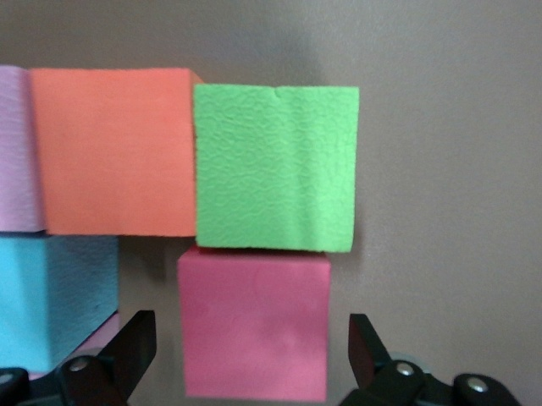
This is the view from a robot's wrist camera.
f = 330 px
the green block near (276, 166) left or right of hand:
right
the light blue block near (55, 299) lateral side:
left
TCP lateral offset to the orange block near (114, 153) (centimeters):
left 4.8
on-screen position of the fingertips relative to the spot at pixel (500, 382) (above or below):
above
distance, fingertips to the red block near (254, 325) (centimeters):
3.8
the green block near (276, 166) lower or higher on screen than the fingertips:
higher
